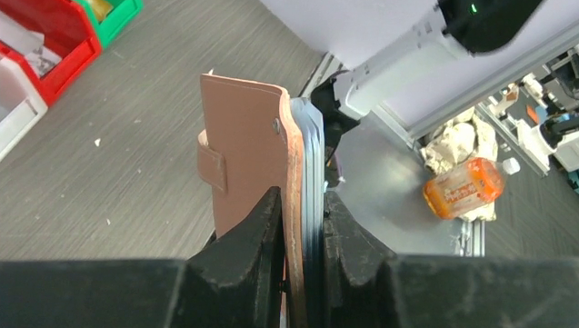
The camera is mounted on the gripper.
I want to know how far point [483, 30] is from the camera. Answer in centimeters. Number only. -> 45
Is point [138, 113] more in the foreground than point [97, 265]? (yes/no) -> No.
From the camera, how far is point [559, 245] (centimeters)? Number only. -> 339
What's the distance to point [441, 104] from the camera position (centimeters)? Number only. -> 91
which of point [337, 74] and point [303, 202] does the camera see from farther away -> point [337, 74]
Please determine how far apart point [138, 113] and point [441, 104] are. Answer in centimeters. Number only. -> 67
